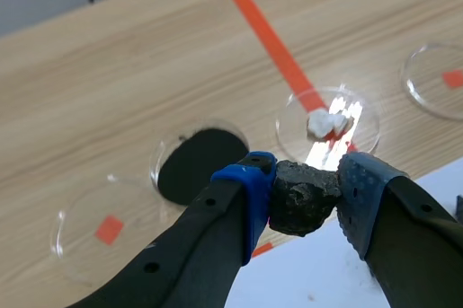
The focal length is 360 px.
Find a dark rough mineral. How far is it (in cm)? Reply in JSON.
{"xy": [305, 196], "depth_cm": 11.7}
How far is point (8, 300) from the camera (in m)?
0.271
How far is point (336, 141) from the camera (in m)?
0.310
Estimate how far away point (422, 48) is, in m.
0.353
